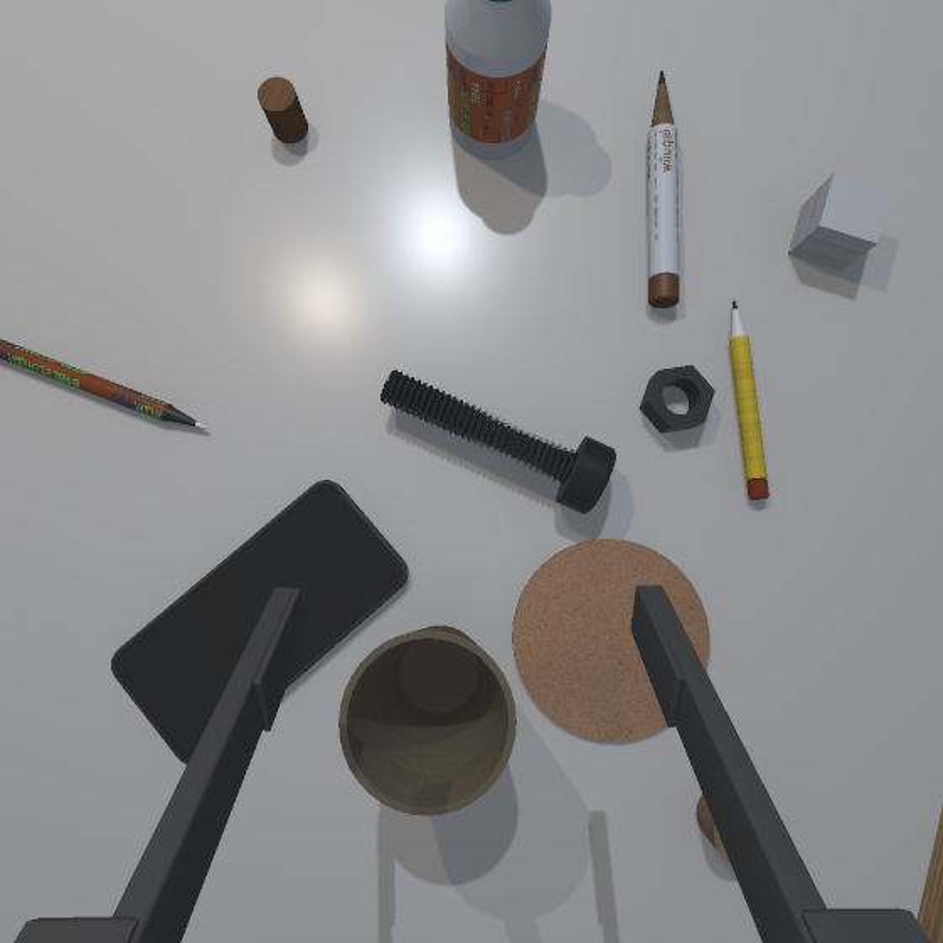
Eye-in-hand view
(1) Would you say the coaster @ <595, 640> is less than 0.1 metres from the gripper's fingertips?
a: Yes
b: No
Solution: b
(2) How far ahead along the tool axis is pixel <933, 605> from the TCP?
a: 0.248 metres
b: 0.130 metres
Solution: b
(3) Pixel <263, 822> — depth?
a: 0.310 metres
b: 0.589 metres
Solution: a
